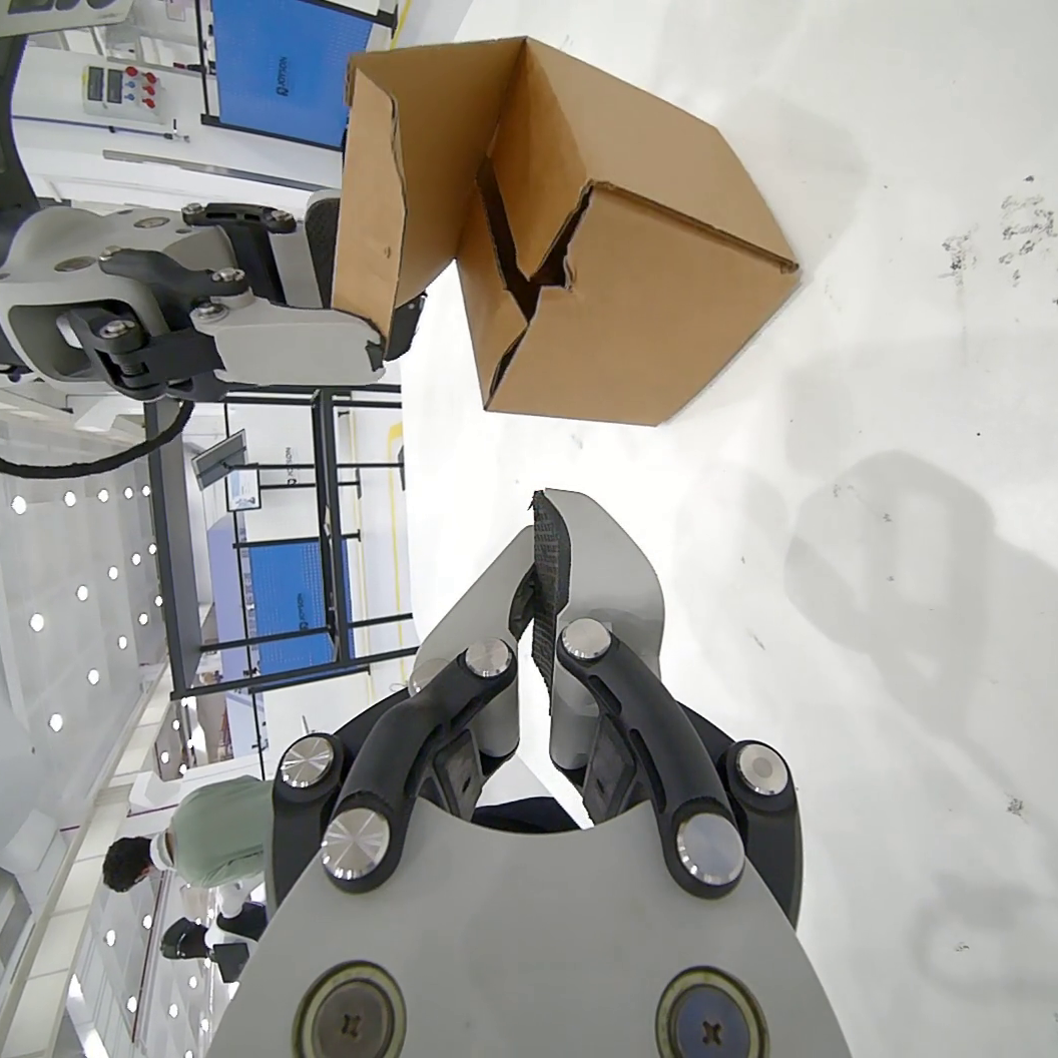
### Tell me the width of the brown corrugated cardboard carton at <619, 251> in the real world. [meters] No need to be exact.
around 0.13 m

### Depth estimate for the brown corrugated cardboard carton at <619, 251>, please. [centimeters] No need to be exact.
around 13 cm

